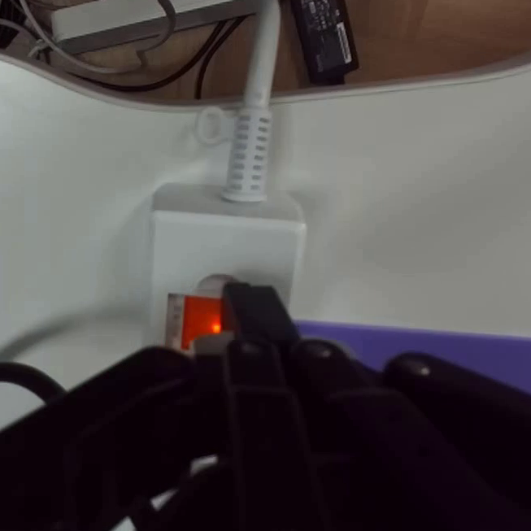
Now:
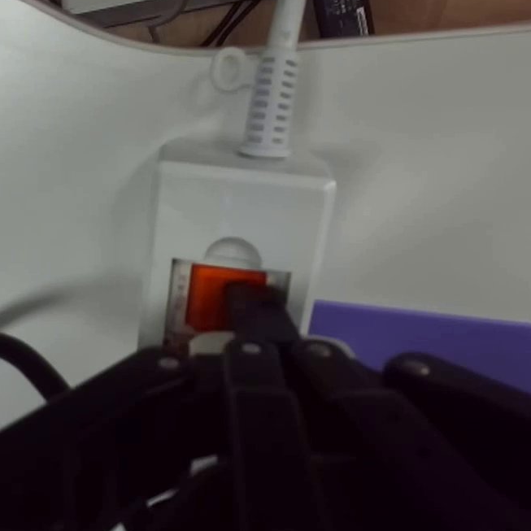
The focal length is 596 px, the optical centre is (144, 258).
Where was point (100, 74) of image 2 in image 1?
[97, 130]
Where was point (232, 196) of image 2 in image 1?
[217, 239]
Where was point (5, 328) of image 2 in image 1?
[20, 357]
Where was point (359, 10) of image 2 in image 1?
[339, 25]
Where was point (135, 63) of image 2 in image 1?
[128, 119]
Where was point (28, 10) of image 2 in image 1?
[33, 77]
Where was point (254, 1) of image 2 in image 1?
[238, 19]
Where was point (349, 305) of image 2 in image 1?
[327, 324]
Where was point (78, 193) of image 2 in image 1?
[81, 234]
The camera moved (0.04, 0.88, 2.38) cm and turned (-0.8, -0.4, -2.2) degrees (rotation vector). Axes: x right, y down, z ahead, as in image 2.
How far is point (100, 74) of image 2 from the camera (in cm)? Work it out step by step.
Match in image 1: (97, 130)
Lens distortion: small
Without the rotation = (97, 130) rotated by (0.8, 0.4, 2.2) degrees = (106, 120)
Shift in y = 120 - 74 = 46 px
Pixels from centre = 120 - 258 = -138 px
Depth = (focal length * move down - pixels from centre * move ahead) / shift = (596 * 0.88 - (-138) * 2.38) / 46 = (524.48 - (-328.44)) / 46 = 852.92 / 46 = 18.5 cm
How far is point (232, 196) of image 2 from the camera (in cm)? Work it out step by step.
Match in image 1: (217, 239)
Lens distortion: small
Without the rotation = (217, 239) rotated by (0.8, 0.4, 2.2) degrees = (222, 234)
Shift in y = 234 - 196 = 38 px
Pixels from centre = 234 - 258 = -24 px
Depth = (focal length * move down - pixels from centre * move ahead) / shift = (596 * 0.88 - (-24) * 2.38) / 38 = (524.48 - (-57.12)) / 38 = 581.6 / 38 = 15.3 cm
